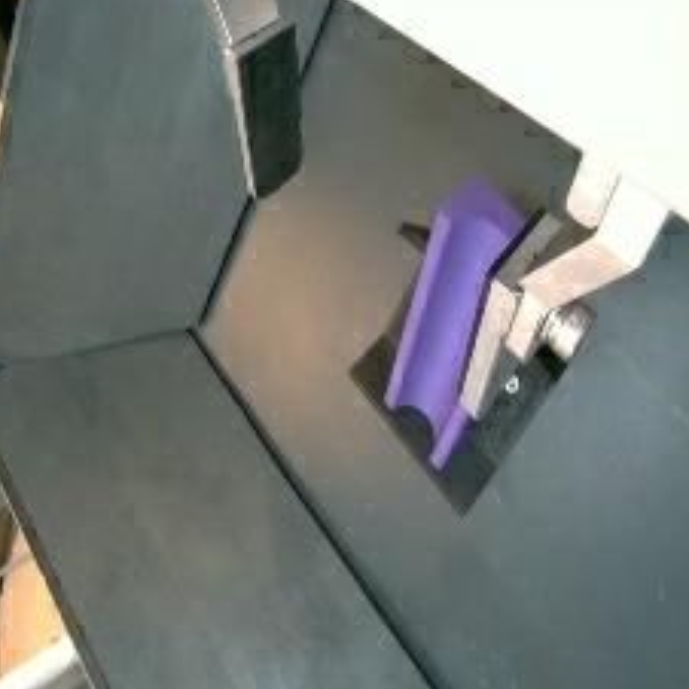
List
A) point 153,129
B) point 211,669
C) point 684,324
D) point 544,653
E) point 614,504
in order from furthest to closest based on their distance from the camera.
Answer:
1. point 153,129
2. point 211,669
3. point 544,653
4. point 614,504
5. point 684,324

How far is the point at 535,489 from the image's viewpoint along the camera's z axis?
1.144 ft

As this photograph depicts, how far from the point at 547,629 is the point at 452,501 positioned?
10.5 cm

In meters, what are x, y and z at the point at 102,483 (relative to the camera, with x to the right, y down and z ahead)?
(-0.234, 0.101, 0.455)

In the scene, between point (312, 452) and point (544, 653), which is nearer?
point (544, 653)

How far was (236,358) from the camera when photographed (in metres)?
0.490

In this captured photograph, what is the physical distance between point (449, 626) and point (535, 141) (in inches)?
11.50

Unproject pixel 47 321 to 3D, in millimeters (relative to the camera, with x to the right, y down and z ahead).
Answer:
(-308, -18, 490)

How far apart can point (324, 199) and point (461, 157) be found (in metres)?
0.124

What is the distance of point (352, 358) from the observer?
0.420 meters

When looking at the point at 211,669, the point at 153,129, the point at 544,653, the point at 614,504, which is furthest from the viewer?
the point at 153,129

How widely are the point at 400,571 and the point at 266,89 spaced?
1.126ft

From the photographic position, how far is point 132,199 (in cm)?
45.0

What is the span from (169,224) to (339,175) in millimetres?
174

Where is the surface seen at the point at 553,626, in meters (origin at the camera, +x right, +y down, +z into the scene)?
(0.155, 0.157, 0.348)

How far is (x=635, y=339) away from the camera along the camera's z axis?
12.22 inches

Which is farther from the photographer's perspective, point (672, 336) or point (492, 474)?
point (492, 474)

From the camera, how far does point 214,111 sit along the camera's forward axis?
0.425 meters

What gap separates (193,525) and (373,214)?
0.881ft

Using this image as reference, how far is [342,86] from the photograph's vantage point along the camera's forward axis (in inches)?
16.03

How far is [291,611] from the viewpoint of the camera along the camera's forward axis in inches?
16.25

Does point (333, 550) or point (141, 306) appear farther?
point (141, 306)

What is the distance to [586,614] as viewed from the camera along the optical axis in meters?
0.336
